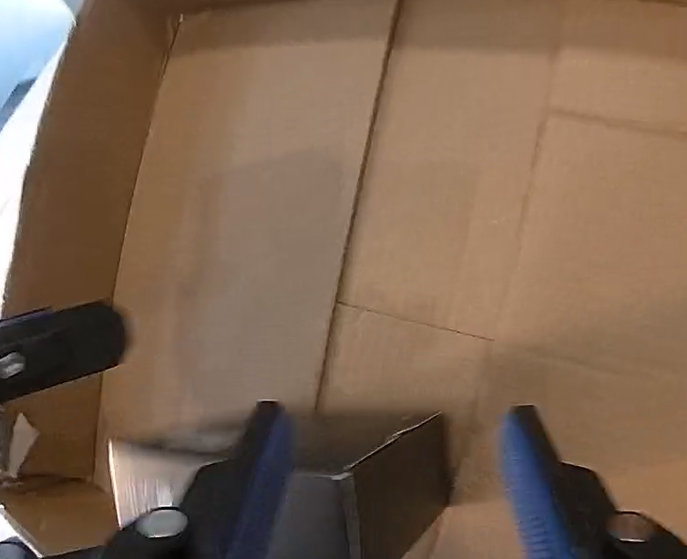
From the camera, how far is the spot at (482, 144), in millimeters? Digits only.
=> 168
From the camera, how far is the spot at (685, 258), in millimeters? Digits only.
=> 132
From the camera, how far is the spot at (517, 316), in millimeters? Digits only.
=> 158
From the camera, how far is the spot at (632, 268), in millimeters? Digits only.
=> 141
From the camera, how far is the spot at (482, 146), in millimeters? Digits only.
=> 168
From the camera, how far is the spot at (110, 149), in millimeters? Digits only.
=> 245
